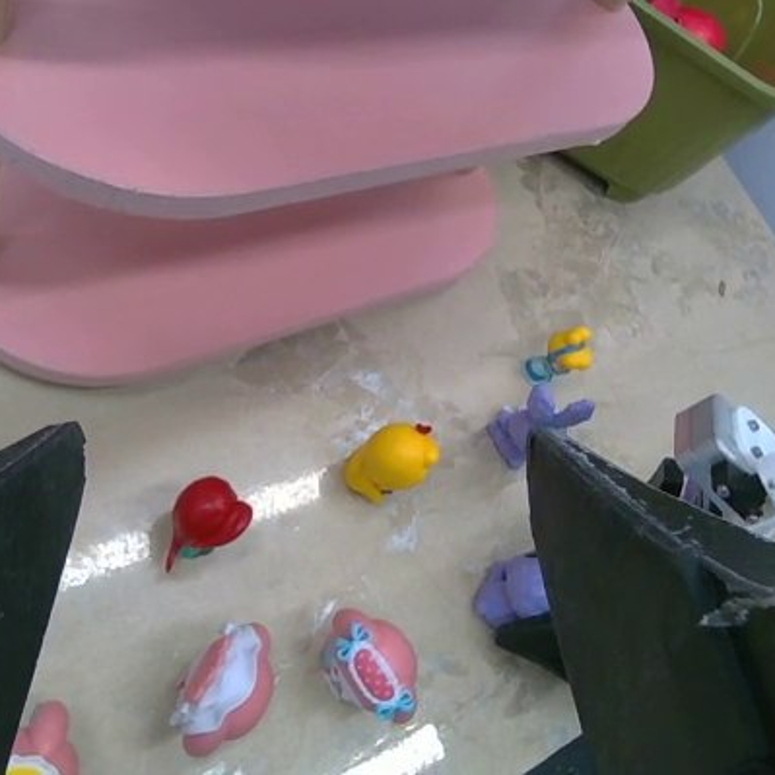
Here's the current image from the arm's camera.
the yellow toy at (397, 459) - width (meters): 0.034
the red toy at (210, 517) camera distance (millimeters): 363
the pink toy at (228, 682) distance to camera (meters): 0.322
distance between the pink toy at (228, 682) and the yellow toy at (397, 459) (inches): 5.8
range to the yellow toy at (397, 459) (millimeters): 418
